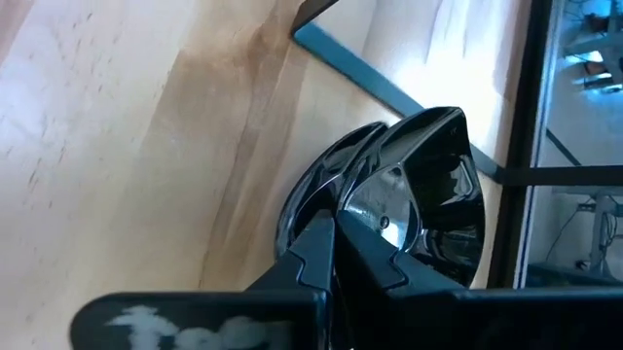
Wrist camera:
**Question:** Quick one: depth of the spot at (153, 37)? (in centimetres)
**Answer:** 12.1

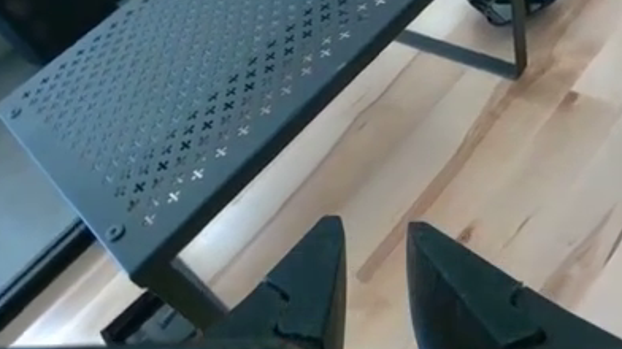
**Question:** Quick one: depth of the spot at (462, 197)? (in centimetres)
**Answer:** 37.5

